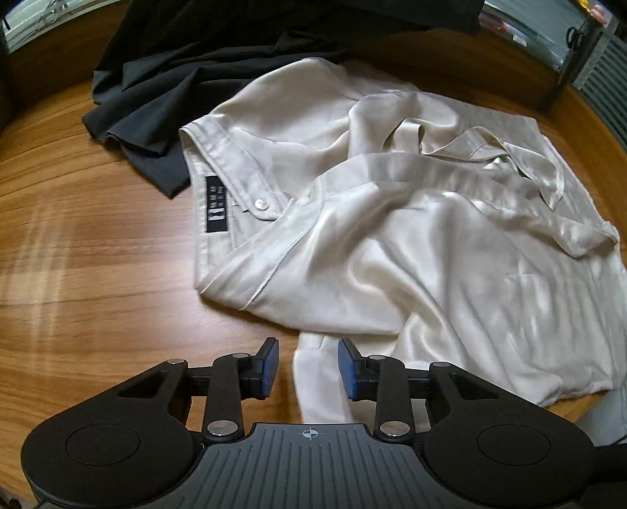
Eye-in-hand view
| pixel 318,161 or pixel 274,322 farther away | pixel 318,161 |
| pixel 184,185 z distance from camera (centimetres) | 21 |
| depth order pixel 307,226 vs pixel 307,160 - farther | pixel 307,160 |
| nearer to lens (pixel 536,146 / pixel 455,65) | pixel 536,146 |
| true distance pixel 318,161 to pixel 455,65 (centimetres) | 43 |
